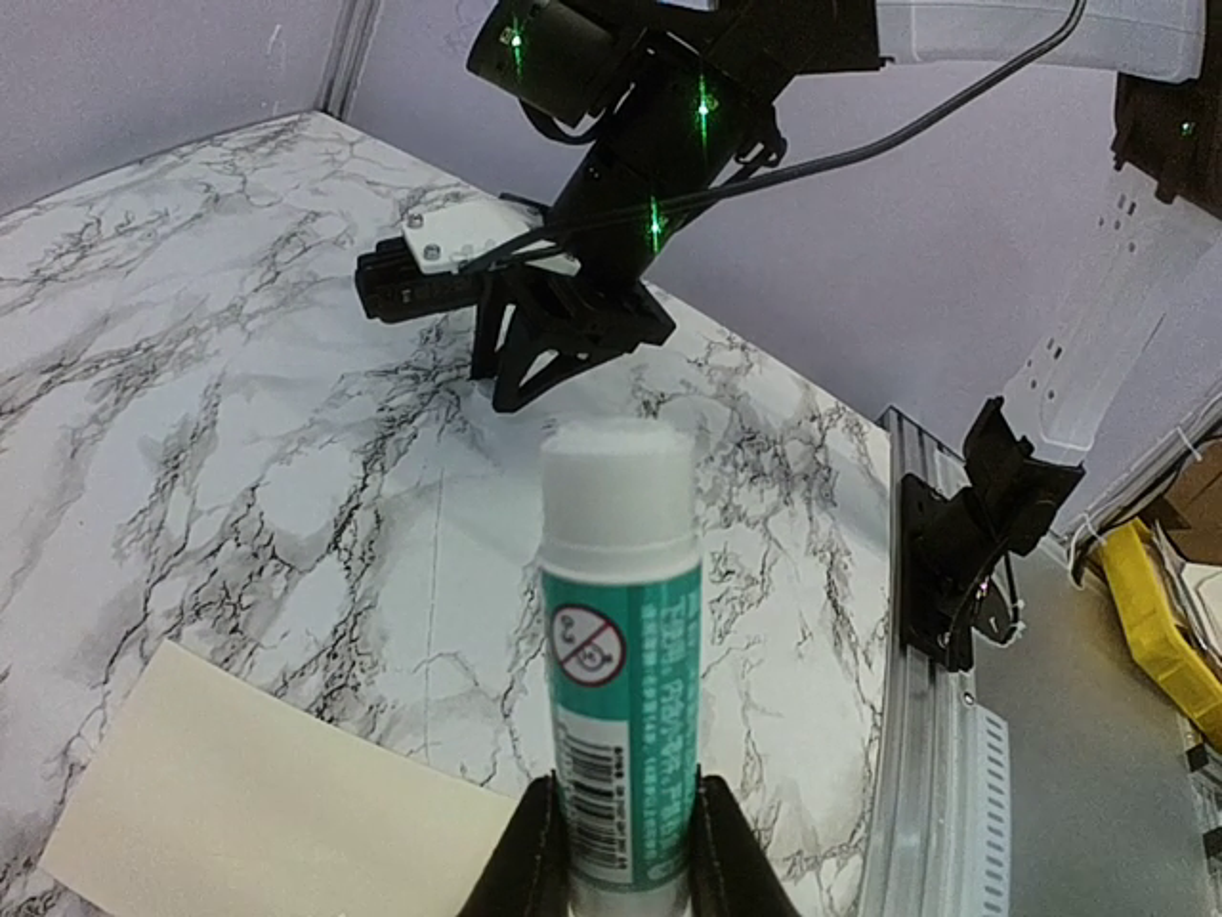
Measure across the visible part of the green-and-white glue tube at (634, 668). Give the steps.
Actual size ~ 1.8 cm
Opposite edges: (548, 668), (697, 668)
Size in the image = 697 - 548 = 149 px
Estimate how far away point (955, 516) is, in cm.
44.1
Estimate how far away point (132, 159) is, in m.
0.41
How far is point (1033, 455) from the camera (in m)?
0.37
